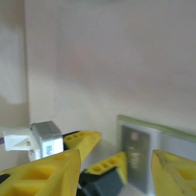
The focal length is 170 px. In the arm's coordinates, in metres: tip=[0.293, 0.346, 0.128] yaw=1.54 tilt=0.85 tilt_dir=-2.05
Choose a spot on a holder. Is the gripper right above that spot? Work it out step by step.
Holder: pixel (190, 140)
Going straight down, the gripper lands at: (194, 120)
Error right in the picture ≈ -0.002 m
Error up in the picture ≈ -0.023 m
Picture right, in the arm's axes = (cos(yaw), sin(yaw)) = (cos(1.54), sin(1.54)) = (0.031, 1.000)
Picture up, in the arm's axes = (-sin(yaw), cos(yaw)) = (-1.000, 0.031)
Move = error right × picture right + error up × picture up = -0.002 × (0.031, 1.000) + (-0.023) × (-1.000, 0.031) = (0.023, -0.003) m
Target = tip + move = (0.293, 0.346) + (0.023, -0.003) = (0.316, 0.343) m
Length of the move = √(0.023² + (-0.003)²) = 0.023 m
Lined up (within 0.02 m)? 0.023 ≥ 0.02, so no
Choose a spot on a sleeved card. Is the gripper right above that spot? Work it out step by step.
Sleeved card: pixel (133, 159)
Going straight down, the gripper lands at: (194, 120)
Error right in the picture ≈ -0.075 m
Error up in the picture ≈ -0.070 m
Picture right, in the arm's axes = (cos(yaw), sin(yaw)) = (cos(1.54), sin(1.54)) = (0.031, 1.000)
Picture up, in the arm's axes = (-sin(yaw), cos(yaw)) = (-1.000, 0.031)
Move = error right × picture right + error up × picture up = -0.075 × (0.031, 1.000) + (-0.070) × (-1.000, 0.031) = (0.068, -0.077) m
Target = tip + move = (0.293, 0.346) + (0.068, -0.077) = (0.361, 0.269) m
Length of the move = √(0.068² + (-0.077)²) = 0.103 m
Lined up (within 0.02 m)? 0.103 ≥ 0.02, so no
